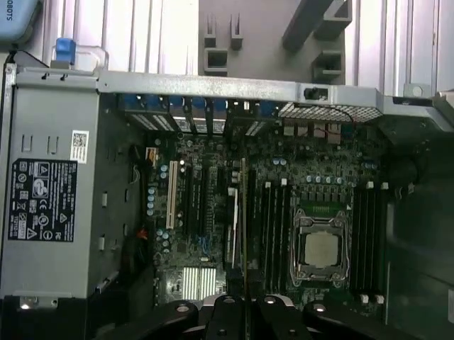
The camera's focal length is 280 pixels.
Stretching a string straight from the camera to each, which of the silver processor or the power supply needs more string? the silver processor
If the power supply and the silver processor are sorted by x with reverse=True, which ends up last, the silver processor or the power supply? the power supply
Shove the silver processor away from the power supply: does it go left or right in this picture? right
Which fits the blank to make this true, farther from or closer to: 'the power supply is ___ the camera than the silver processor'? closer to
